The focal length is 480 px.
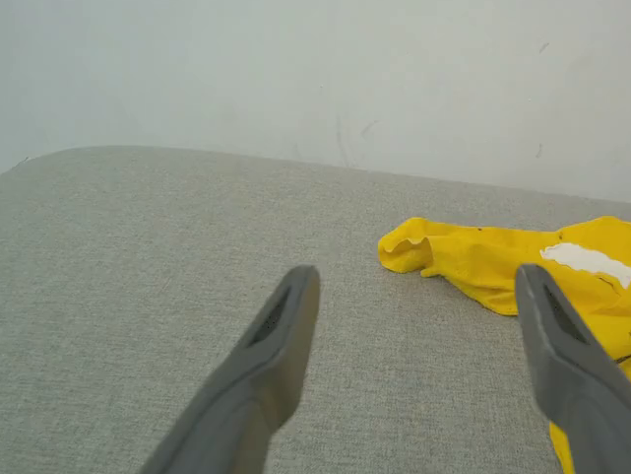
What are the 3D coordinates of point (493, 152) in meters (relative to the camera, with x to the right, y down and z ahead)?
(0.231, -0.111, 0.609)

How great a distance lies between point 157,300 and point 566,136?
1.685ft

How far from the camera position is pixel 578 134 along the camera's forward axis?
22.44 inches

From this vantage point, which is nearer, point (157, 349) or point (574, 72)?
point (157, 349)

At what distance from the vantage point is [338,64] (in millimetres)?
590

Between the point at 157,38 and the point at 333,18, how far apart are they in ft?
0.696

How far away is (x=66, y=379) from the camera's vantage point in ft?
0.873

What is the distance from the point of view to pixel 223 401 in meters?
0.076

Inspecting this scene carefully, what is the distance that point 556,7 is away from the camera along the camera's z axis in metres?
0.495

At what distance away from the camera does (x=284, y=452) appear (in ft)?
0.729

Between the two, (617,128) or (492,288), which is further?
(617,128)

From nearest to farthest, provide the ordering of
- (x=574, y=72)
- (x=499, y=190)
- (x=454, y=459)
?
(x=454, y=459), (x=499, y=190), (x=574, y=72)

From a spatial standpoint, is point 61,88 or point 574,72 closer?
point 574,72

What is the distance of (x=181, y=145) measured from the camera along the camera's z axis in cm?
69.6

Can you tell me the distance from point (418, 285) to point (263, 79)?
40.6 centimetres

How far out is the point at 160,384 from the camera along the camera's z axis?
25.7cm

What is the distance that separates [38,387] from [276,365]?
22.4 cm

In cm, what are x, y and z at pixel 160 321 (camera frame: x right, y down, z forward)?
(-8.1, 4.5, 29.3)

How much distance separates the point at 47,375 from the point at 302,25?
44.9cm

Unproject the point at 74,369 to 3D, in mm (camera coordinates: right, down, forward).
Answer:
(-114, 64, 271)

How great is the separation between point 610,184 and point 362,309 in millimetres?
492

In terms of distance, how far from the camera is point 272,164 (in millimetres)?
494

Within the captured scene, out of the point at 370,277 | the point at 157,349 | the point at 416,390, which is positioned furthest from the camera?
the point at 370,277
